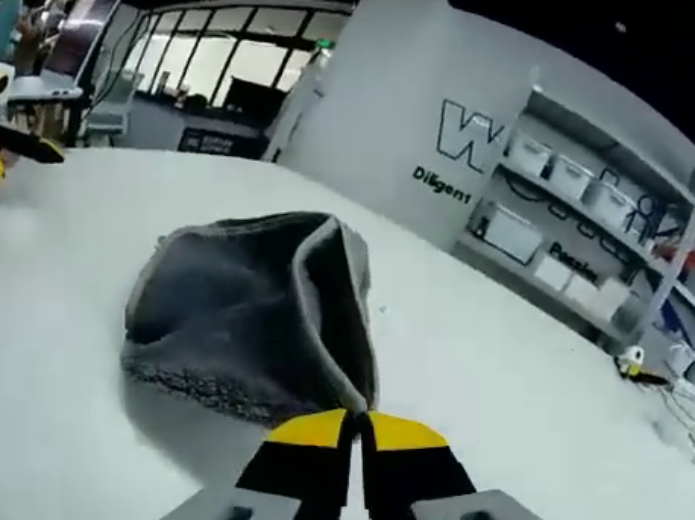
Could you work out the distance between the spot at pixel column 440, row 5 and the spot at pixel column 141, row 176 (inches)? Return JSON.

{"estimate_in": 115.8}

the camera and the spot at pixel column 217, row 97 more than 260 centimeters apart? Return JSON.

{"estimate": true}

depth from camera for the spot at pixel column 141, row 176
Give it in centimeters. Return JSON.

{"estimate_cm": 50.4}

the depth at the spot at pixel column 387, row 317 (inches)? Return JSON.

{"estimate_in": 16.4}

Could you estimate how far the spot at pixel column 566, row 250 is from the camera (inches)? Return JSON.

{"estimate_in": 85.9}

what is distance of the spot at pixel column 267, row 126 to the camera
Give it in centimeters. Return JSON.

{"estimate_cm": 271.6}

